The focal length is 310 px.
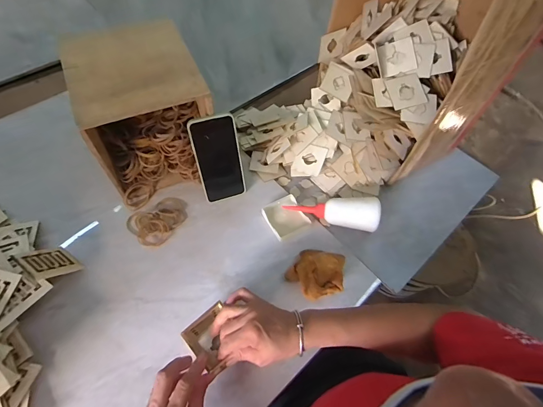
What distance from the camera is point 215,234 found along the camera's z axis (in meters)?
0.596

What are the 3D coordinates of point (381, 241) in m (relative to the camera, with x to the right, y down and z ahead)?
(0.210, 0.074, 0.597)

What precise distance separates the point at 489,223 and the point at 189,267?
1.318 m

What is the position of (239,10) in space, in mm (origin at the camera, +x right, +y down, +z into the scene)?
(-100, -616, 1005)

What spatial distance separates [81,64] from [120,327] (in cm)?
42.4

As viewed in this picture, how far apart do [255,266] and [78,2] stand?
3.128ft

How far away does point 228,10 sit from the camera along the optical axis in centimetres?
99.7

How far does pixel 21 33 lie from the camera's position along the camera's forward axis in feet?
2.804

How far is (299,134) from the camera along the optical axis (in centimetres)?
65.2

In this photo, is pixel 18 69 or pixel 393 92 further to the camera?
pixel 18 69

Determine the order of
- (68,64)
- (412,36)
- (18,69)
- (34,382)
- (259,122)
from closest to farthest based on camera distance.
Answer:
(34,382) → (68,64) → (412,36) → (259,122) → (18,69)

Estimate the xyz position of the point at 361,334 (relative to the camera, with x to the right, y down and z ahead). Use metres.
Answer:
(0.115, 0.166, 0.398)

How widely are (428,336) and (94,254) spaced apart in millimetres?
538

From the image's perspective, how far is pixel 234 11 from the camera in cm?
99.7

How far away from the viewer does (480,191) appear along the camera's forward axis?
669 mm

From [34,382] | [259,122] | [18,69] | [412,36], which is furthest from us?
[18,69]

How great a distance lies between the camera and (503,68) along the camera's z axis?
508mm

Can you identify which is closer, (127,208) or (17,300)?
(17,300)

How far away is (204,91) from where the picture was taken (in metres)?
0.502

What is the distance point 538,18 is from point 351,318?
48.9 cm

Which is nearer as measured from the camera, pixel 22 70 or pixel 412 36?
pixel 412 36

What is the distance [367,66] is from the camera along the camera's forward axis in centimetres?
65.6

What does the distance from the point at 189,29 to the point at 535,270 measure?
1.553 m
